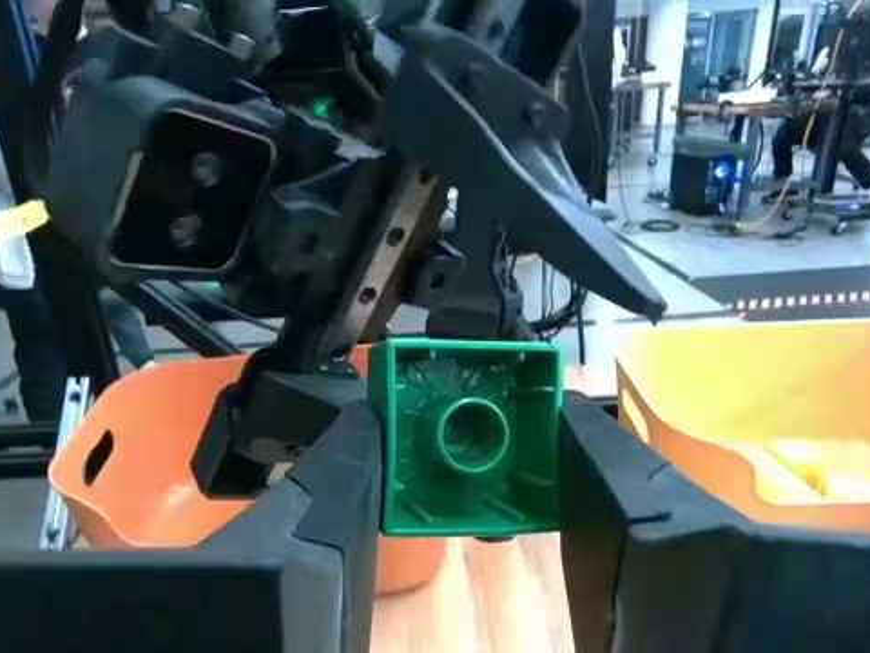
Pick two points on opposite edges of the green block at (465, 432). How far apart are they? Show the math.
Physical span: about 3.2 cm
Edges: (465, 341), (465, 534)
Span in the image = 534 - 341 = 193 px
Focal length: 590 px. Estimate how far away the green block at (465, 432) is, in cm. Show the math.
Distance from the camera = focal length * physical span / span in the image = 590 * 3.2 / 193 = 9.8 cm
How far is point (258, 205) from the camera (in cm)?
17.1
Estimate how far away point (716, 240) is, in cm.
431.4
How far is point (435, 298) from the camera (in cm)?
19.9
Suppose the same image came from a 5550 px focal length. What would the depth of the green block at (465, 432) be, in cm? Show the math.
Distance from the camera = focal length * physical span / span in the image = 5550 * 3.2 / 193 = 92.0 cm
